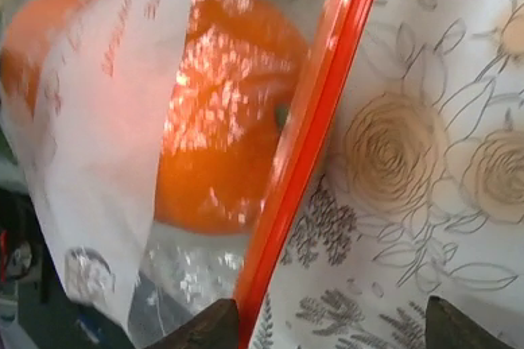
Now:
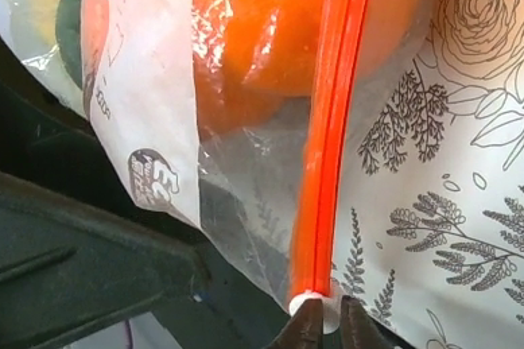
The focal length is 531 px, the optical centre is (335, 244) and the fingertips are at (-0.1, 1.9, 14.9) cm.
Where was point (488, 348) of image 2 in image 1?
out of view
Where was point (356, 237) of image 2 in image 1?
[267, 314]
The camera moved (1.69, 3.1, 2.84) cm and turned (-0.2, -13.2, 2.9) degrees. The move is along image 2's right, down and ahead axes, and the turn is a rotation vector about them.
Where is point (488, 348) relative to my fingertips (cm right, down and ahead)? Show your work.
In image 1: out of view, so can't triangulate
Depth: about 15.4 cm
Right of the camera = (x - centre x) * depth / focal length = (488 - 335) * 15.4 / 531 = 4.4 cm
Down from the camera = (y - centre y) * depth / focal length = (348 - 244) * 15.4 / 531 = 3.0 cm
From the fingertips = (right, down, depth) - fingertips = (4.4, 3.0, 15.4) - (-0.1, 1.9, 14.9) = (4.5, 1.1, 0.5) cm
Is that point where the fingertips would close? maybe
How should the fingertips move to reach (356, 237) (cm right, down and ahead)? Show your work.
In image 1: (267, 314)
Lens distortion: small
Without the rotation = (267, 314) rotated by (0.2, 13.2, -2.9) degrees = (393, 312)
Parallax in y = 312 - 237 = 75 px
Pixels from centre = 312 - 244 = 68 px
Depth = (focal length * move down - pixels from centre * move ahead) / parallax = (531 * 3.1 - 68 * 2.84) / 75 = (1646.1 - 193.12) / 75 = 1452.98 / 75 = 19.4 cm
Right of the camera = (x - centre x) * depth / focal length = (356 - 335) * 19.4 / 531 = 0.8 cm
Down from the camera = (y - centre y) * depth / focal length = (237 - 244) * 19.4 / 531 = -0.3 cm
From the fingertips = (right, down, depth) - fingertips = (0.8, -0.3, 19.4) - (-0.1, 1.9, 14.9) = (0.9, -2.2, 4.5) cm
Is that point where the fingertips would close? no
